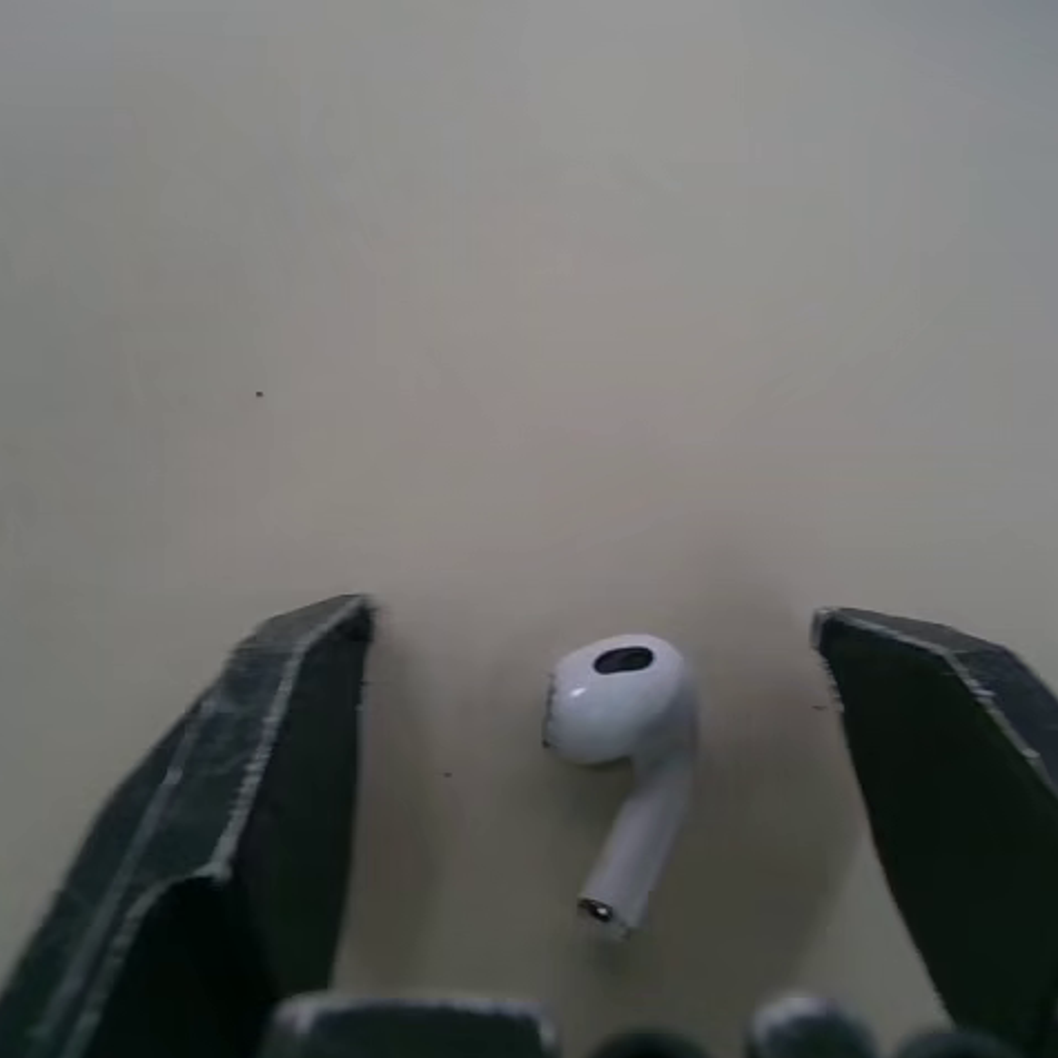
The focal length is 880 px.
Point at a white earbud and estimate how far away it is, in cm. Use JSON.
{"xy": [622, 700], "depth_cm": 9.3}
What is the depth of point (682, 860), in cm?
10.1
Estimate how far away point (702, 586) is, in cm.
11.5
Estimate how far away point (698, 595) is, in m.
0.114
